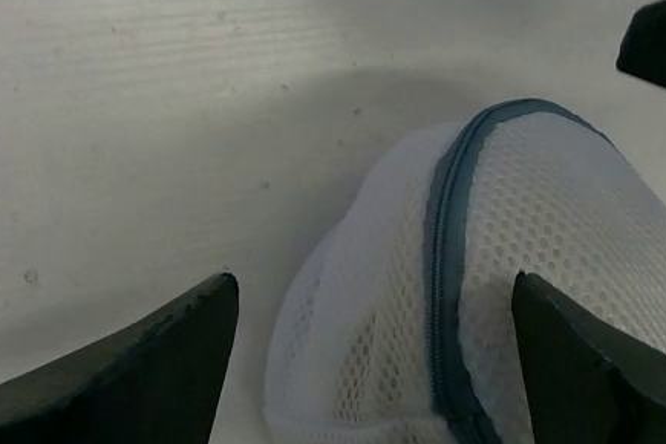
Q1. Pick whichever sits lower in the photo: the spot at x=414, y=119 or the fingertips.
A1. the fingertips

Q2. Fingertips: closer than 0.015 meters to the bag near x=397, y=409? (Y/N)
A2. N

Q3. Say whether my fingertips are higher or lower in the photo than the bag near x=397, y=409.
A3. higher

